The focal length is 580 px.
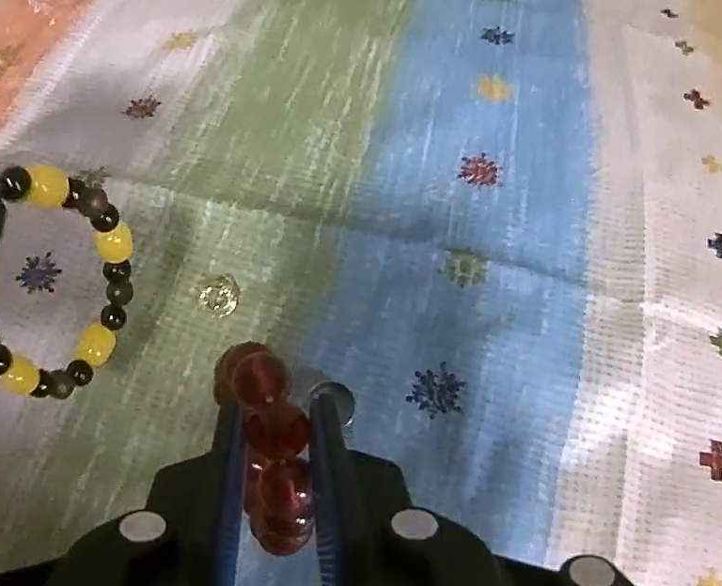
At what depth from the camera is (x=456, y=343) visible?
242 mm

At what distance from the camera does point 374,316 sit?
0.25 m

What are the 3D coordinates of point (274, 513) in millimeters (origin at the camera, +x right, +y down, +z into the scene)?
(-19, 51, 126)

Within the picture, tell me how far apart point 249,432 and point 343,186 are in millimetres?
177

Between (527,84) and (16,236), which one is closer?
(16,236)

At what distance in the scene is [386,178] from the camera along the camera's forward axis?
28.1 cm

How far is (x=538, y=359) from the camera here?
24.0cm

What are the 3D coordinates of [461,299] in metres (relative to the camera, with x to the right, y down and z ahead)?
(0.044, 0.003, 0.252)

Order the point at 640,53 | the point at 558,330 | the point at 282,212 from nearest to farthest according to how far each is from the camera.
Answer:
the point at 558,330
the point at 282,212
the point at 640,53

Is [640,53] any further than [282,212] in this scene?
Yes

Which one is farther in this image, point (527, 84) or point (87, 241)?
point (527, 84)

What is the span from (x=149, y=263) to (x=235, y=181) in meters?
0.06

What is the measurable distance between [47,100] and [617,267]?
33.6 cm

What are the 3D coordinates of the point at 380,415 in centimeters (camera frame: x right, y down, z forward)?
(0.8, 4.9, 22.8)

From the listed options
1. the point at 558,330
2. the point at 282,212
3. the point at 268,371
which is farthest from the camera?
the point at 282,212

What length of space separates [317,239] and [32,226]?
147mm

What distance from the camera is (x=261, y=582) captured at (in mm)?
195

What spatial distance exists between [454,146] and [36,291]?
222mm

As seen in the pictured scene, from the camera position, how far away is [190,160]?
284mm

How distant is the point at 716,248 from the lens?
27.3 cm

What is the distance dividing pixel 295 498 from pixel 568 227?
20.4cm

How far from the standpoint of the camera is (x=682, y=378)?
23.9 centimetres

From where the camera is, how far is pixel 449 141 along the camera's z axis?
0.29 meters
